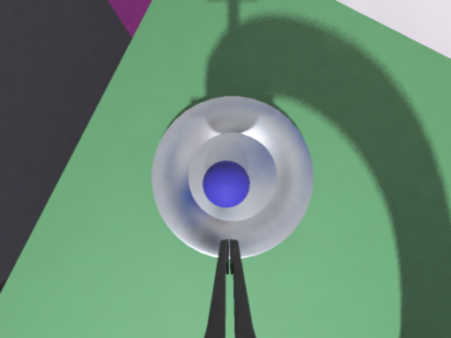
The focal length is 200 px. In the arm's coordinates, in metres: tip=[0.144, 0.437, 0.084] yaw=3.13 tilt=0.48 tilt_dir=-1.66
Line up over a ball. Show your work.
Ball: at (225, 184)
Spot straight below the gripper: (224, 209)
Gap right in the picture: about 0.000 m
Gap up in the picture: about 0.036 m
Picture right, in the arm's axes = (cos(yaw), sin(yaw)) = (cos(3.13), sin(3.13)) = (-1.000, 0.012)
Picture up, in the arm's axes = (-sin(yaw), cos(yaw)) = (-0.012, -1.000)
Move = gap right * picture right + gap up * picture up = 0.000 * (-1.000, 0.012) + 0.036 * (-0.012, -1.000) = (0.000, -0.036) m
Target = tip + move = (0.144, 0.437) + (0.000, -0.036) = (0.144, 0.401) m
Distance to move = sqrt(0.000^2 + (-0.036)^2) = 0.036 m
Lined up to begin with (within 0.02 m)? 0.036 >= 0.02, so no
